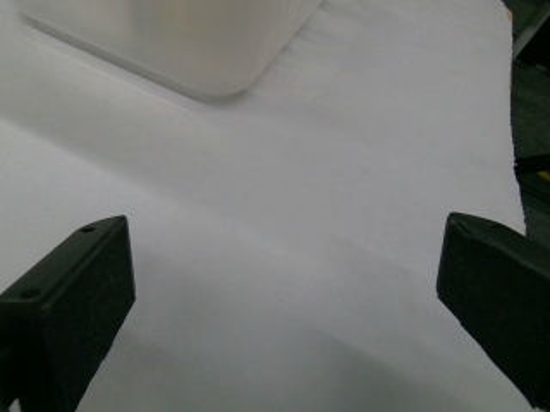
The camera is separated from the tub at x=184, y=42 by 152 mm.
Weighing the spot at x=174, y=83 against the spot at x=172, y=199 for camera distance, the nearer is the spot at x=172, y=199.
The depth at the spot at x=36, y=275 is 64 mm.
The vector from the spot at x=174, y=83 to the tub at x=184, y=42 has a length of 26 mm.
